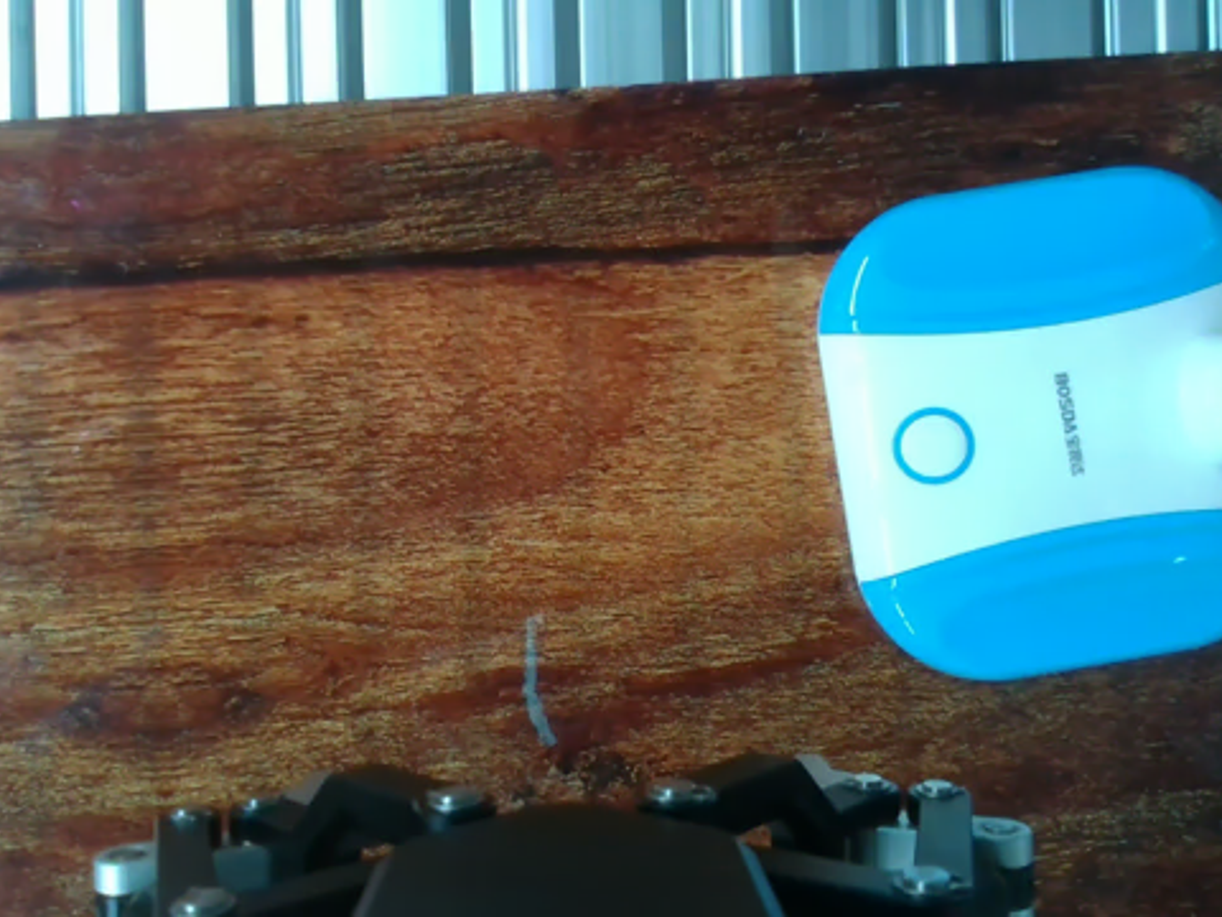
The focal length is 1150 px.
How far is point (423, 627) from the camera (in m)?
0.425
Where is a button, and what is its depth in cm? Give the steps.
Position in the image: (930, 436)
Endpoints: (894, 445), (973, 445)
Span in pixels = 973 - 894 = 79 px
True span: about 2.7 cm
Distance = focal length * true span / span in pixels = 1150 * 2.7 / 79 = 39.3 cm
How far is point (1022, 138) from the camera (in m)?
0.432
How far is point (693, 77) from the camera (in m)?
0.429
